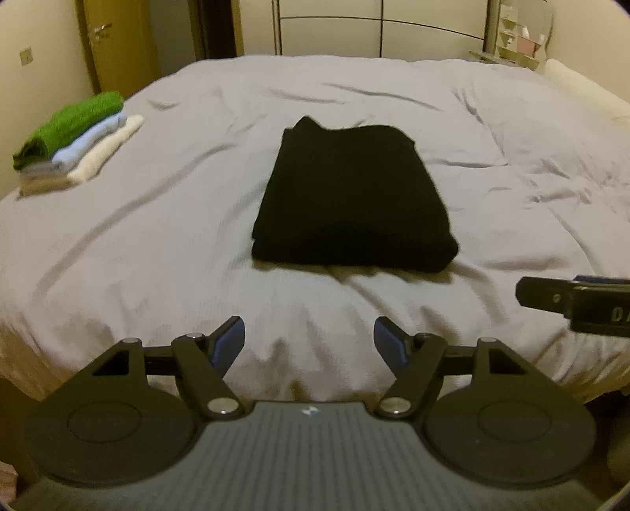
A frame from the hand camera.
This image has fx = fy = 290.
[request] Tell me which of the bed at 158,252 and the spot at pixel 93,86 sits nearer to the lens. Tell me briefly.
[reply] The bed at 158,252 sits closer.
[request] What's the distance between the folded black garment at 352,201 and the spot at pixel 458,24, in metres? Tell me briefly.
[reply] Close to 2.3 m.
[request] For this image, is the folded black garment at 352,201 less than 0.6 m away from the camera?
[reply] Yep.
[request] What's the range from the camera to the spot at pixel 458,24, in metres? Tell me briefly.
[reply] I'd say 1.5 m.
[request] What's farther from the viewpoint: the spot at pixel 203,58 or the spot at pixel 426,48? Tell me briefly.
[reply] My answer is the spot at pixel 203,58.
[request] Estimate how far from the lens the spot at pixel 357,210 is. (in metres) Tell me briefly.
[reply] I'd estimate 0.3 m.
[request] Does the spot at pixel 186,344 lie beyond 0.2 m of the camera?
[reply] Nope.
[request] What distance is the spot at pixel 396,26 from the camera at, in metres? Tell me briefly.
[reply] Roughly 1.6 m.
